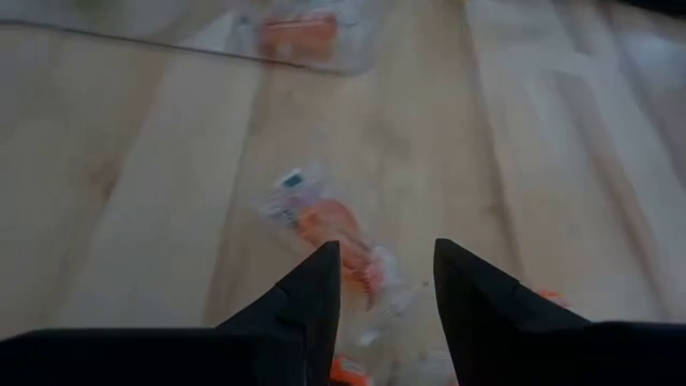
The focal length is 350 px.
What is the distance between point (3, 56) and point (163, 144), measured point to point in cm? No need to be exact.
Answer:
~9 cm.
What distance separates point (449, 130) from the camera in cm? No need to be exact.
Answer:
~20 cm.
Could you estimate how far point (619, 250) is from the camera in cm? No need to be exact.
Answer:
~19 cm.
